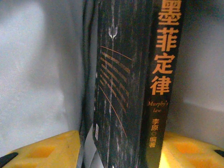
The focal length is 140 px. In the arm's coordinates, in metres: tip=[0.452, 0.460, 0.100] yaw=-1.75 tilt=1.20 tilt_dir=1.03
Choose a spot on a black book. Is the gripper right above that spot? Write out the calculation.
Black book: at (133, 88)
Going straight down, the gripper lands at: (114, 135)
Offset right in the image ≈ 0.024 m
Offset up in the image ≈ 0.036 m
Image right, in the arm's axes = (cos(yaw), sin(yaw)) = (cos(-1.75), sin(-1.75)) = (-0.178, -0.984)
Image up, in the arm's axes = (-sin(yaw), cos(yaw)) = (0.984, -0.178)
Move = offset right × image right + offset up × image up = 0.024 × (-0.178, -0.984) + 0.036 × (0.984, -0.178) = (0.031, -0.030) m
Target = tip + move = (0.452, 0.460) + (0.031, -0.030) = (0.483, 0.430) m
Length of the move = √(0.031² + (-0.030)²) = 0.043 m
Lined up (within 0.02 m)? 0.043 ≥ 0.02, so no
